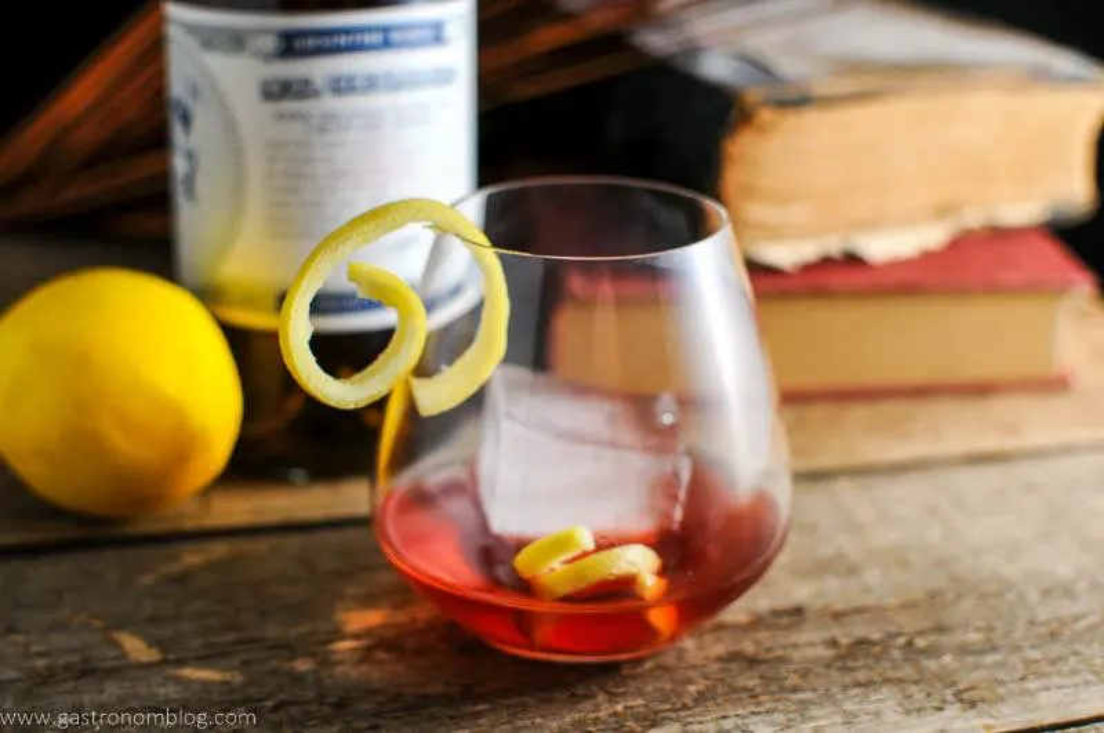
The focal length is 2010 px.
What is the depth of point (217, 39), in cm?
52.0
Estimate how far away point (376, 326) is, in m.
0.54
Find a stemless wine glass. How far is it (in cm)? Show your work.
Pixel: (594, 421)
Endpoints: (544, 657), (639, 181)
Size in pixels = √((639 - 544)² + (657 - 181)²) = 485 px
Physical size ≈ 11.5 cm
Depth = focal length × physical size / size in pixels = 2010 × 11.5 / 485 = 47.7 cm
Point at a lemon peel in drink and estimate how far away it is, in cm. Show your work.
Pixel: (406, 312)
Endpoints: (282, 340), (505, 287)
Size in pixels = √((505 - 282)² + (340 - 287)²) = 229 px
Physical size ≈ 5.1 cm
Depth = focal length × physical size / size in pixels = 2010 × 5.1 / 229 = 44.8 cm
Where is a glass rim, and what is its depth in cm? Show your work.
Pixel: (602, 182)
Endpoints: (453, 202), (729, 216)
Size in pixels = √((729 - 453)² + (216 - 202)²) = 276 px
Physical size ≈ 6.8 cm
Depth = focal length × physical size / size in pixels = 2010 × 6.8 / 276 = 49.5 cm
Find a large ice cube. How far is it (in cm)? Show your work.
Pixel: (578, 458)
Endpoints: (482, 442), (689, 478)
Size in pixels = √((689 - 482)² + (478 - 442)²) = 210 px
Physical size ≈ 5.1 cm
Depth = focal length × physical size / size in pixels = 2010 × 5.1 / 210 = 48.8 cm
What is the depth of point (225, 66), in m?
0.52
